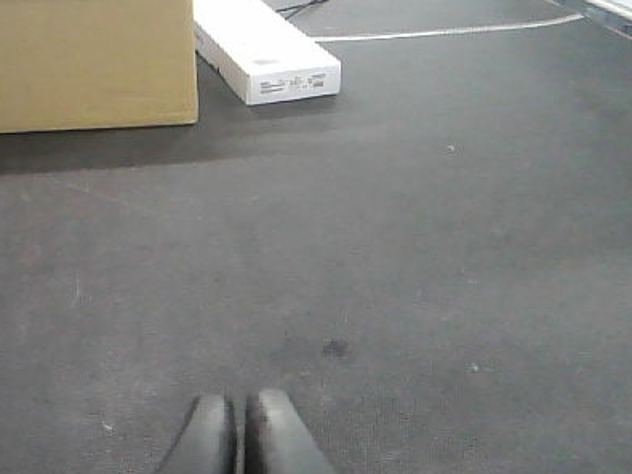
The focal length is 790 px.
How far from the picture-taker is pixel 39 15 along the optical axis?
2.968ft

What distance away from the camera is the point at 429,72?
1228mm

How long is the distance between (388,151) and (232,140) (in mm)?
192

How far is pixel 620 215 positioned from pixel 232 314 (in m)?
0.426

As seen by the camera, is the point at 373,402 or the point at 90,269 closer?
the point at 373,402

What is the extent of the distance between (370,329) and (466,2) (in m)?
1.119

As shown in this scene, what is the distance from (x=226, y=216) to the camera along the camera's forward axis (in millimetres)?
813

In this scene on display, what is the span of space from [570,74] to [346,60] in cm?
33.4

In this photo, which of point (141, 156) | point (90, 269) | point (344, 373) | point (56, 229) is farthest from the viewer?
point (141, 156)

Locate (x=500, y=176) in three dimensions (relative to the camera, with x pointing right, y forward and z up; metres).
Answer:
(0.205, 0.916, 0.067)

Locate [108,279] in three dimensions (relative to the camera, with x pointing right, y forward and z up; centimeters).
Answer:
(-18.8, 70.0, -3.8)

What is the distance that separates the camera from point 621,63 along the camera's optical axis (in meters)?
1.278

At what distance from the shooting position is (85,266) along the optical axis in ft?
2.355

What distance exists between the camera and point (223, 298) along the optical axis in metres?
0.681

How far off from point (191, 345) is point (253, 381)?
6.7 cm

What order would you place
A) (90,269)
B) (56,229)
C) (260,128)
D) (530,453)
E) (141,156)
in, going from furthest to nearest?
(260,128) > (141,156) > (56,229) > (90,269) > (530,453)

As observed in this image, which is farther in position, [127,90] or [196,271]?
[127,90]

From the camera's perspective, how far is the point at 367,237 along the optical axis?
78.1 centimetres

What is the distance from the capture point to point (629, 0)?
1.449 m

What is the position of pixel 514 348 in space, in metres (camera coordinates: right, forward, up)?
(0.154, 0.637, -0.087)

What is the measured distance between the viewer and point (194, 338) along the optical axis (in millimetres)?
631

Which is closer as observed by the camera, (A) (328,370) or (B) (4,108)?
(A) (328,370)

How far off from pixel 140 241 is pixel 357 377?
282 millimetres
